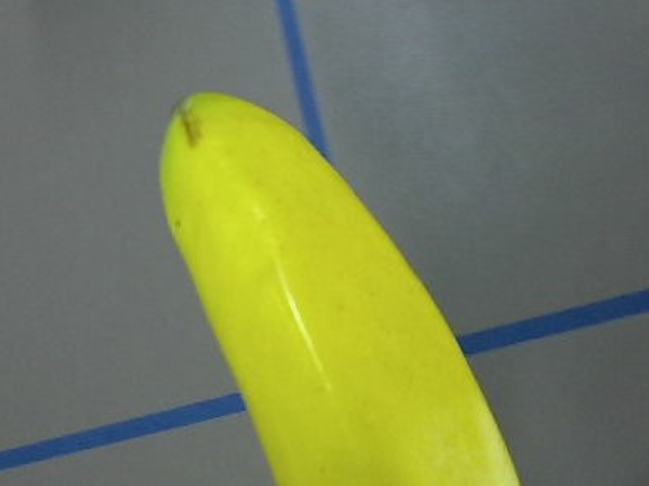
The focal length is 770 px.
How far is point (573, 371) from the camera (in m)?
0.367
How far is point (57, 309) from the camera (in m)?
0.450
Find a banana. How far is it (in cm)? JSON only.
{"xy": [376, 430], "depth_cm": 13.5}
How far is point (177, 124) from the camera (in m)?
0.180
